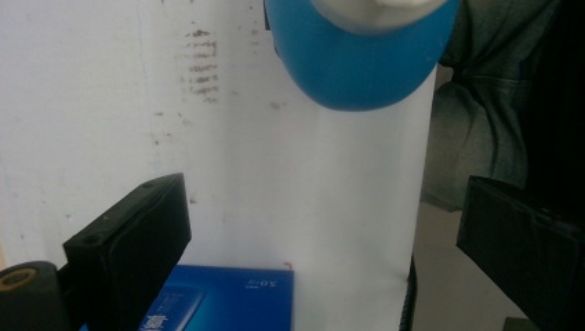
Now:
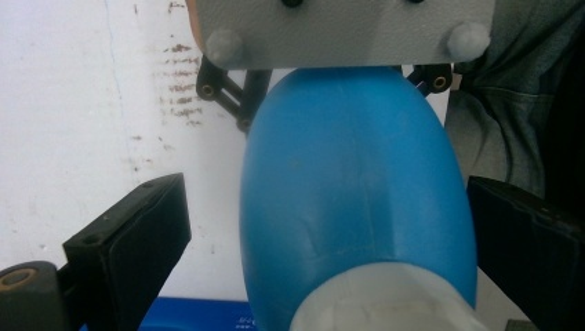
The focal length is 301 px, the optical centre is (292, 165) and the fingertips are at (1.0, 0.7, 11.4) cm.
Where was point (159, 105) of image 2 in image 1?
[180, 84]
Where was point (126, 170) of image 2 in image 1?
[148, 143]
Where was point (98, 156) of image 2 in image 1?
[123, 131]
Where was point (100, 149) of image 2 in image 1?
[125, 124]
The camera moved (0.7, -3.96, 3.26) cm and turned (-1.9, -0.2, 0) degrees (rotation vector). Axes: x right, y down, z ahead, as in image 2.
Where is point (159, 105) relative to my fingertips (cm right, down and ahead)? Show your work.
Match in image 1: (180, 84)
Lens distortion: small
Without the rotation = (180, 84) rotated by (1.9, 0.2, 0) degrees = (180, 73)
Disparity in y = 73 - 105 = -32 px
Pixels from centre = 73 - 165 = -92 px
Depth = (focal length * move down - pixels from centre * move ahead) / disparity = (301 * (-3.96) - (-92) * 3.26) / (-32) = (-1191.96 - (-299.92)) / (-32) = -892.04 / (-32) = 27.9 cm
Right of the camera = (x - centre x) * depth / focal length = (159 - 292) * 27.9 / 301 = -12.3 cm
Down from the camera = (y - centre y) * depth / focal length = (105 - 165) * 27.9 / 301 = -5.6 cm
From the fingertips = (right, down, depth) - fingertips = (-12.3, -5.6, 27.9) - (1.0, 0.7, 11.4) = (-13.3, -6.3, 16.5) cm
Is that point where the fingertips would close? no
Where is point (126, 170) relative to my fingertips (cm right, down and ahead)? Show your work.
Match in image 1: (148, 143)
Lens distortion: small
Without the rotation = (148, 143) rotated by (1.9, 0.2, 0) degrees = (149, 133)
Disparity in y = 133 - 170 = -37 px
Pixels from centre = 133 - 165 = -32 px
Depth = (focal length * move down - pixels from centre * move ahead) / disparity = (301 * (-3.96) - (-32) * 3.26) / (-37) = (-1191.96 - (-104.32)) / (-37) = -1087.64 / (-37) = 29.4 cm
Right of the camera ~ -16.4 cm
Down from the camera ~ 0.4 cm
From the fingertips = (right, down, depth) - fingertips = (-16.4, 0.4, 29.4) - (1.0, 0.7, 11.4) = (-17.4, -0.3, 18.0) cm
Is that point where the fingertips would close? no
